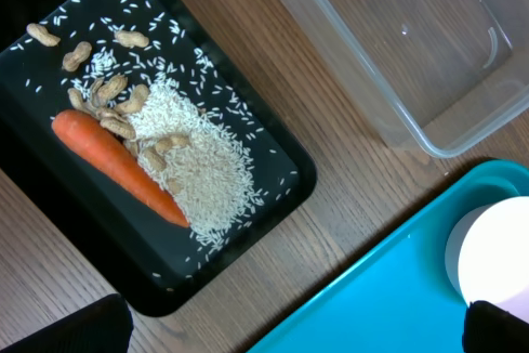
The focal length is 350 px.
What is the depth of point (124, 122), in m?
0.295
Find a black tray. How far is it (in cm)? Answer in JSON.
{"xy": [128, 242], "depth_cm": 31.0}
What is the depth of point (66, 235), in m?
0.271
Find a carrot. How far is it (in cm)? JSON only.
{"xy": [87, 139], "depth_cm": 27.9}
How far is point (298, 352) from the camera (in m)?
0.330
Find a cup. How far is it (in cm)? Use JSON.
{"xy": [515, 255], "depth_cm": 33.3}
